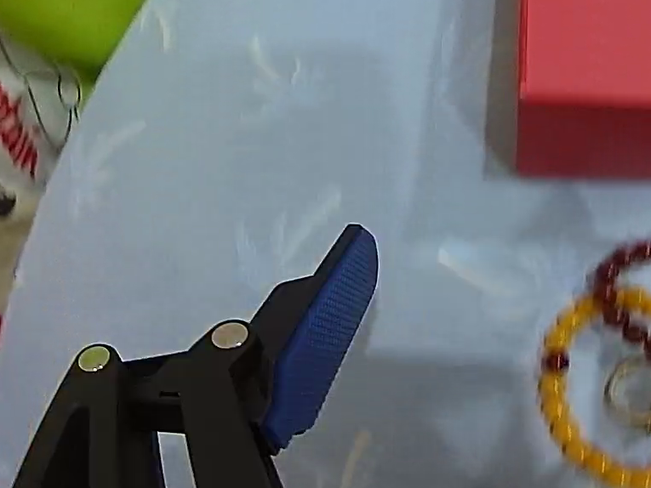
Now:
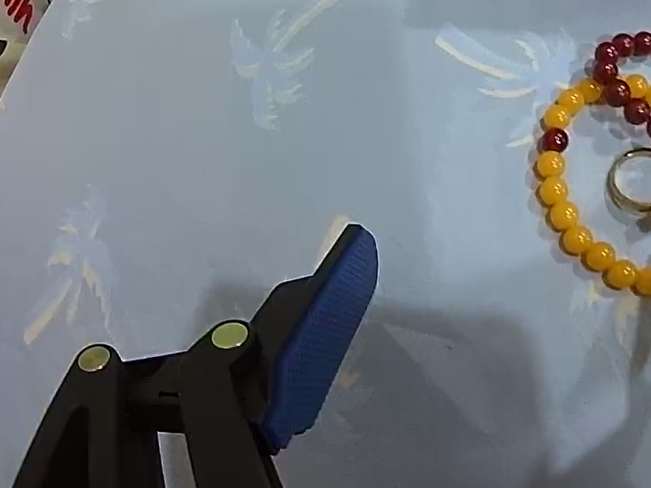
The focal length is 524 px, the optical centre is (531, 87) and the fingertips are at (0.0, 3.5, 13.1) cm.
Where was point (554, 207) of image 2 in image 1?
[556, 425]
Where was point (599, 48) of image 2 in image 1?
[598, 267]
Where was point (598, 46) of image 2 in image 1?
[597, 265]
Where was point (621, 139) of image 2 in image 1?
[619, 350]
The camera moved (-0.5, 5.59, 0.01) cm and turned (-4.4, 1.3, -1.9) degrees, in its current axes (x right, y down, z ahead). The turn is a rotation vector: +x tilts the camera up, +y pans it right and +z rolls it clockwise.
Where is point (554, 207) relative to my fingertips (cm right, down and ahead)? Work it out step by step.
Same point in image 1: (556, 425)
Lens distortion: too large to triangulate
Depth ≈ 13.5 cm
Right of the camera = (x − centre x) × depth / focal length = (554 − 531) × 13.5 / 524 = 0.6 cm
Down from the camera = (y − centre y) × depth / focal length = (207 − 87) × 13.5 / 524 = 3.1 cm
Offset = (right, down, depth) − fingertips = (0.6, 3.1, 13.5) − (0.0, 3.5, 13.1) = (0.6, -0.4, 0.4) cm
Is that point where the fingertips would close? maybe
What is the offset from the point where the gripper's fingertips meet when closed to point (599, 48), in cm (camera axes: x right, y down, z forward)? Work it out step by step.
Same point in image 1: (598, 267)
Lens distortion: small
With the camera's turn undone = (598, 267) rotated by (4.4, -1.3, 1.9) degrees = (579, 225)
Disparity in y = 225 − 48 = 177 px
Pixels from centre = 225 − 87 = 138 px
Depth = (focal length × move down − pixels from centre × move ahead) / disparity = (524 × 5.59 − 138 × 0.01) / 177 = (2929.16 − 1.38) / 177 = 2927.78 / 177 = 16.5 cm
Right of the camera = (x − centre x) × depth / focal length = (599 − 531) × 16.5 / 524 = 2.1 cm
Down from the camera = (y − centre y) × depth / focal length = (48 − 87) × 16.5 / 524 = -1.2 cm
Offset = (right, down, depth) − fingertips = (2.1, -1.2, 16.5) − (0.0, 3.5, 13.1) = (2.1, -4.7, 3.4) cm
Is that point where the fingertips would close? no
